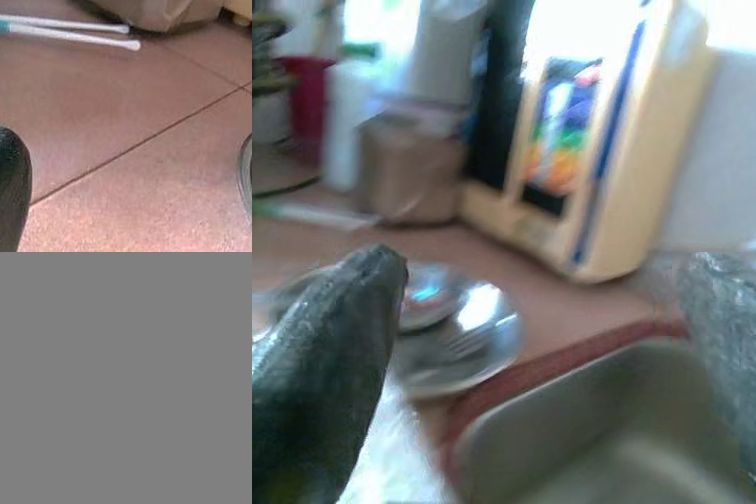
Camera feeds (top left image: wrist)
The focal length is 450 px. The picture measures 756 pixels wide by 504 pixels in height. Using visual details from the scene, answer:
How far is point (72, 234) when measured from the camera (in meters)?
0.185

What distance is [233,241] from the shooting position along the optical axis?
199 mm

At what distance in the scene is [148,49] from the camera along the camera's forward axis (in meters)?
0.352

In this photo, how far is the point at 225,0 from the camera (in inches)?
16.38

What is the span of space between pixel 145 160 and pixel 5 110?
0.269ft

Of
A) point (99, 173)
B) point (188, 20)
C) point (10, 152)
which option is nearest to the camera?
point (10, 152)

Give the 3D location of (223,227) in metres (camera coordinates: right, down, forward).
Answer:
(0.045, 0.048, 0.205)

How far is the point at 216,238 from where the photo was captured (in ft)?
0.652

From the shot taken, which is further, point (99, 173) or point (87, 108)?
point (87, 108)

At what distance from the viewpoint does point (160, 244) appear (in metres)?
0.190

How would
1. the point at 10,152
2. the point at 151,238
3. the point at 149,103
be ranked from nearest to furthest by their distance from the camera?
the point at 10,152 → the point at 151,238 → the point at 149,103

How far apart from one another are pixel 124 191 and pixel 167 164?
34 millimetres

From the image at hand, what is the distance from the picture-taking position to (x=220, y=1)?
396 mm

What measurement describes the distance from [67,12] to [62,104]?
14.1 centimetres

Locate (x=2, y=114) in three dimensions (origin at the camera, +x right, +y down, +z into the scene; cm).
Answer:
(-6.6, -0.6, 24.4)

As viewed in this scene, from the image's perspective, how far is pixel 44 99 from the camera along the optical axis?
0.266 meters

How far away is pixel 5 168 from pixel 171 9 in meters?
0.290

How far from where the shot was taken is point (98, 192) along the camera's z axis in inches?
8.22

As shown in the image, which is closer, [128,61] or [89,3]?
[128,61]

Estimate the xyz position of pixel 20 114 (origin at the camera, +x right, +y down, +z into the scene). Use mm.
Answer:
(-58, -6, 247)

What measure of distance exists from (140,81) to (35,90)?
75mm

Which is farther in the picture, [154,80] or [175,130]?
[154,80]

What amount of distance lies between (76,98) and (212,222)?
0.115 metres
